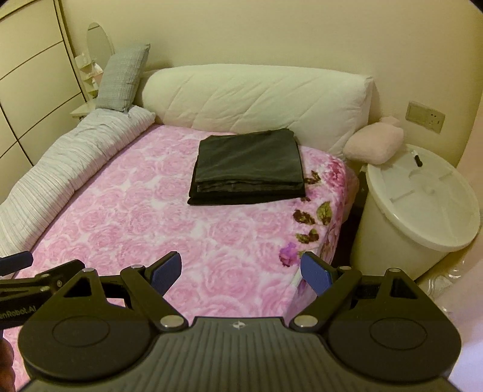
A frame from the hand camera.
viewer distance to the white lidded bin at (420, 205) ... 19.5 inches
viewer distance to pixel (298, 128) ... 30.1 inches
viewer distance to the pink plush pillow at (374, 144) ... 23.8 inches
